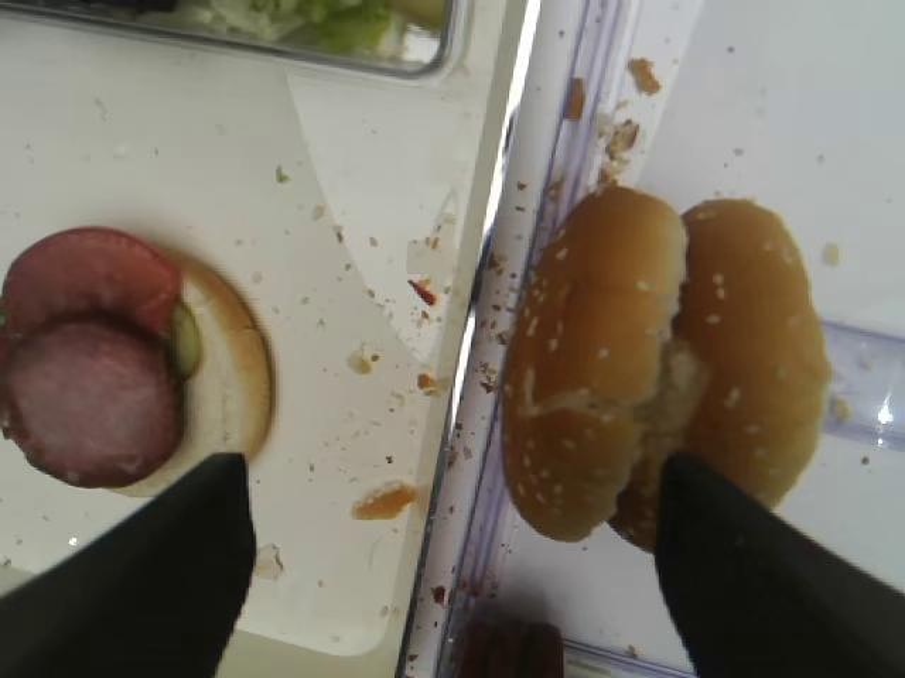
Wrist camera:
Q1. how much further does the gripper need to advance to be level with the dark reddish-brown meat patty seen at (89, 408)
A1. 91 millimeters

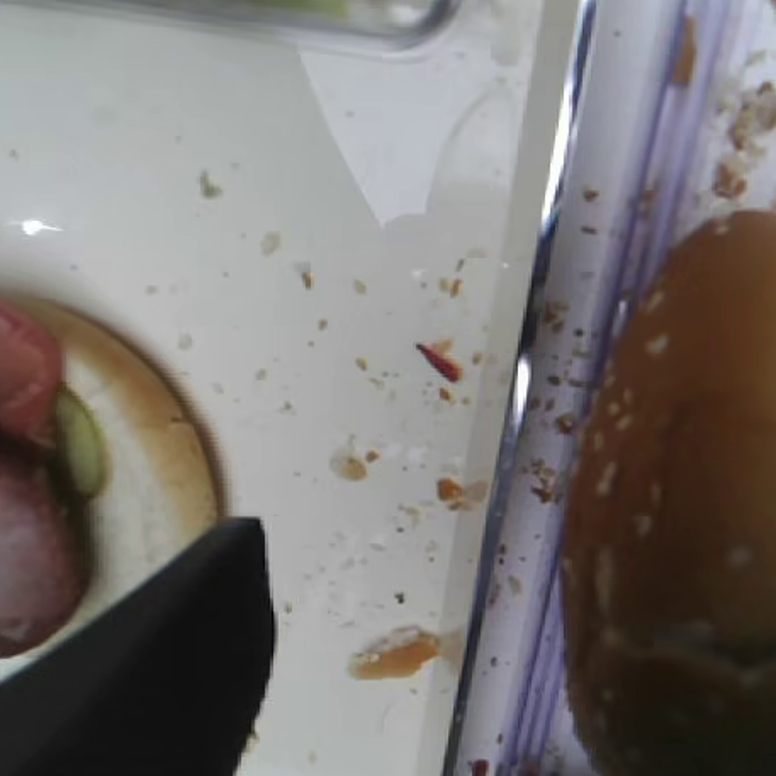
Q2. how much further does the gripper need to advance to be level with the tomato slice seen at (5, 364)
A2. 53 millimeters

